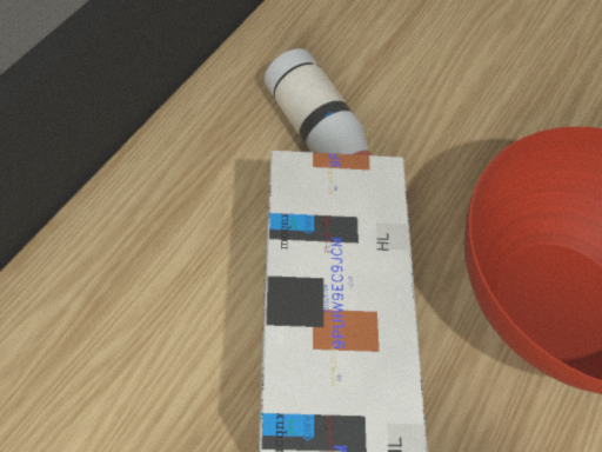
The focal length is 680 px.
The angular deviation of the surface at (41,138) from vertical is 0 degrees.
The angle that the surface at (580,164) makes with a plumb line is 21 degrees.
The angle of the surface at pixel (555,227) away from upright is 42 degrees.
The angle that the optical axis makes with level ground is 60 degrees.
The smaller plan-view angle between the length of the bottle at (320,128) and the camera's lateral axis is 61 degrees.
